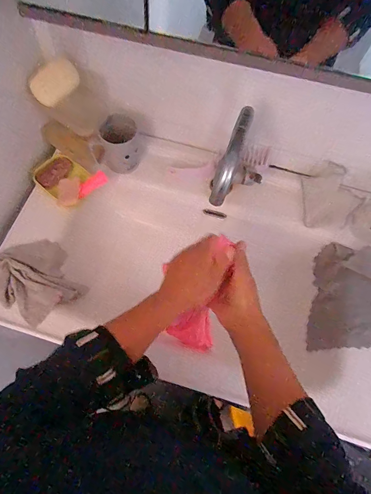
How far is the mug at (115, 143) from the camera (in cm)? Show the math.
Edge pixels: (118, 113), (118, 173)
Real size ≈ 12.8 cm
Size in pixels = 173 - 113 = 60 px
Focal length ≈ 300 px
Depth = focal length · real size / size in pixels = 300 · 12.8 / 60 = 64.0 cm
